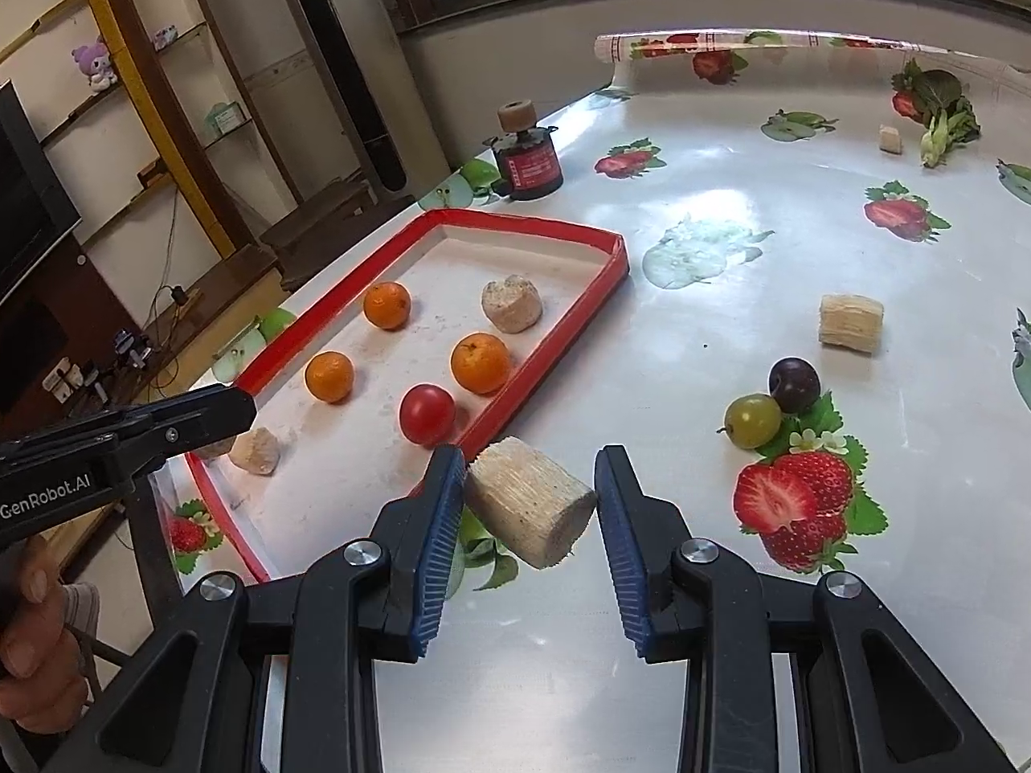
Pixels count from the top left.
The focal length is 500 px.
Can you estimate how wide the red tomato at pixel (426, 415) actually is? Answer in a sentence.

The width across the red tomato at pixel (426, 415) works out to 0.031 meters.

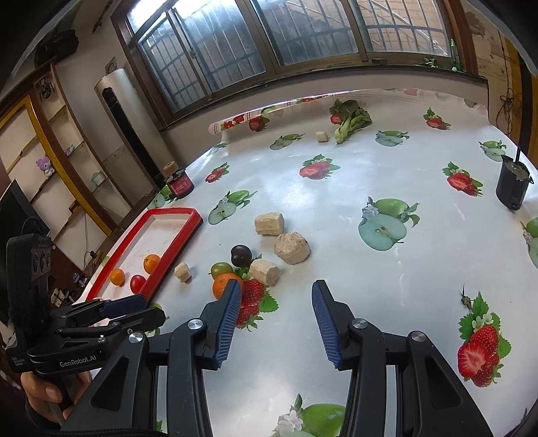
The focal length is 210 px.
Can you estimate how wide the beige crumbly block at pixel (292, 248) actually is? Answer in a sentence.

The width across the beige crumbly block at pixel (292, 248) works out to 0.039 meters.

